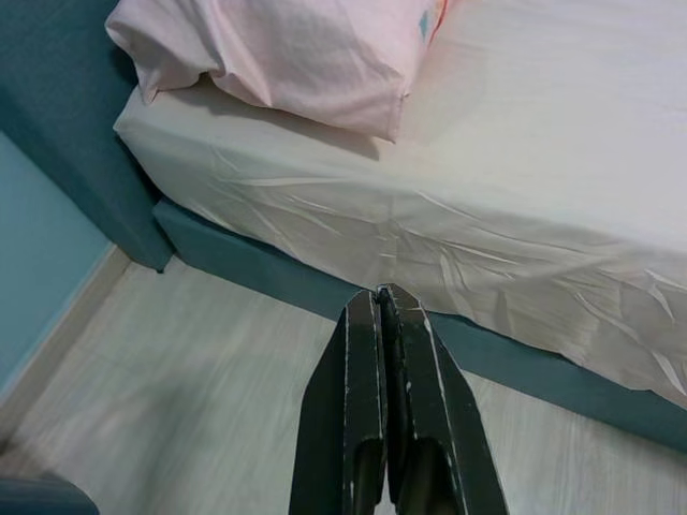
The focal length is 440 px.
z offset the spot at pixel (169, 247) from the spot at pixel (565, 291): 0.376 meters
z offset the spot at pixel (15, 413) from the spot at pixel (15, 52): 0.305 meters
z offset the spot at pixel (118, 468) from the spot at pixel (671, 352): 0.269 meters
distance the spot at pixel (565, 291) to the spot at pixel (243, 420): 0.572 meters
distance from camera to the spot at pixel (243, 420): 0.767 meters
